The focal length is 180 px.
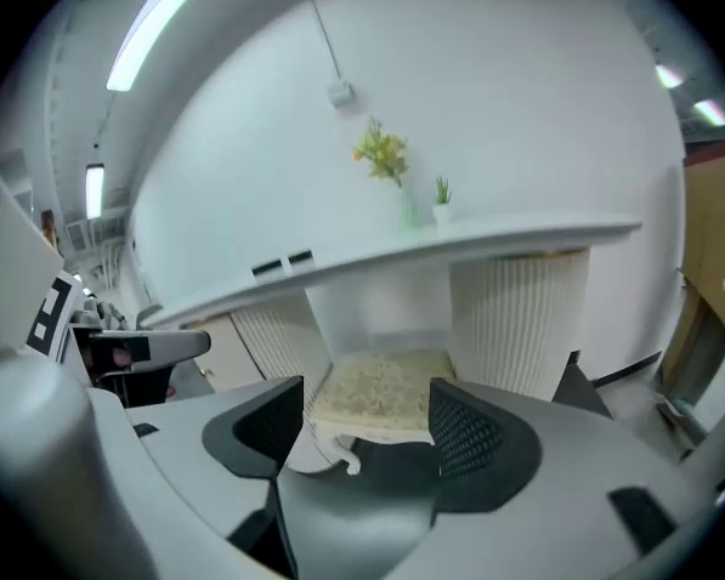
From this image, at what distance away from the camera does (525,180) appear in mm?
699

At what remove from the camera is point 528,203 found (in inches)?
29.06

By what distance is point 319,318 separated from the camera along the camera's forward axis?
945 mm

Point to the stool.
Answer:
(379,386)

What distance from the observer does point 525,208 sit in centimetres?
75.8

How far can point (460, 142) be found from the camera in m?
0.759

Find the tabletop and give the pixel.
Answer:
(470, 243)

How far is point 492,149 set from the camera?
70.8 centimetres
